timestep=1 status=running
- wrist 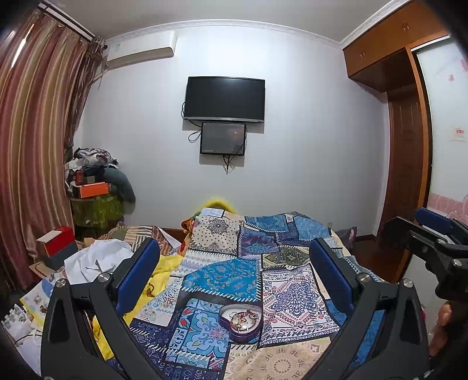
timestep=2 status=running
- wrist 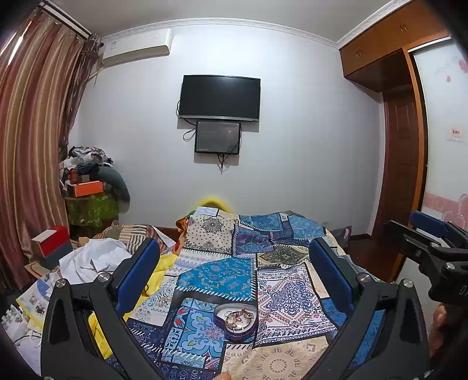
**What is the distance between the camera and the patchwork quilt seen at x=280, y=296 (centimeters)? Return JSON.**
{"result_cm": 40.2}

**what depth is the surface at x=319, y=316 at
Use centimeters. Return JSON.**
{"result_cm": 29.5}

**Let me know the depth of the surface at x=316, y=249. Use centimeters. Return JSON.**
{"result_cm": 10.5}

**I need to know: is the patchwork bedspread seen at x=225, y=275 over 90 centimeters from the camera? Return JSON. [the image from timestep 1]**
{"result": false}

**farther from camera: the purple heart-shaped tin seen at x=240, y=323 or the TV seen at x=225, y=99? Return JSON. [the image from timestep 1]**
{"result": "TV"}

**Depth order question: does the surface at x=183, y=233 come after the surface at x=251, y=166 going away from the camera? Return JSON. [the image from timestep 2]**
{"result": false}

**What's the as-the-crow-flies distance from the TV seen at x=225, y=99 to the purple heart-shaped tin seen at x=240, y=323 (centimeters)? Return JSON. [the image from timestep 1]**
{"result_cm": 163.8}

